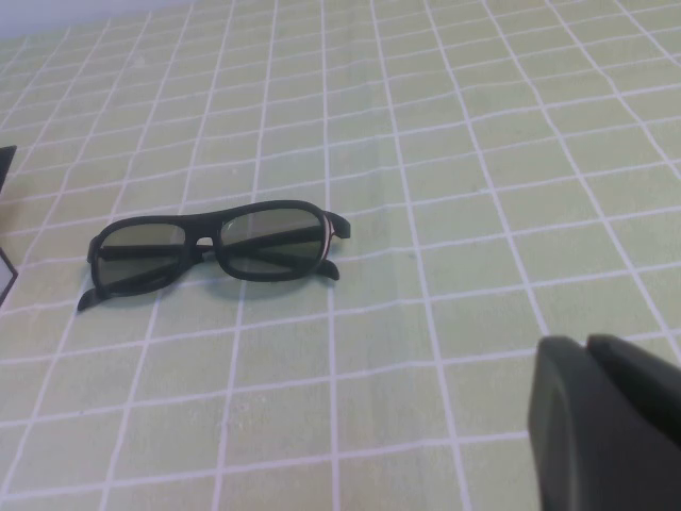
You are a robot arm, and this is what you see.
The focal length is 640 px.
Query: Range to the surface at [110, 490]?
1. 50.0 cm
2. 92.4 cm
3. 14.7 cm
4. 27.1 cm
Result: 4.
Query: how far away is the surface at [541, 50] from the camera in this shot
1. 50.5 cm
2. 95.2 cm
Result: 1.
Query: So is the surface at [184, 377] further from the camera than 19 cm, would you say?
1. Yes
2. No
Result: 1.
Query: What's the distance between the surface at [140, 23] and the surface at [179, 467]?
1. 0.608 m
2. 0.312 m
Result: 1.
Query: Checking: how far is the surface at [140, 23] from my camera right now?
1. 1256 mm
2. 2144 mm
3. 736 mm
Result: 3.
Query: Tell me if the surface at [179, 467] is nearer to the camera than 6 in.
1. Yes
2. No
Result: 2.
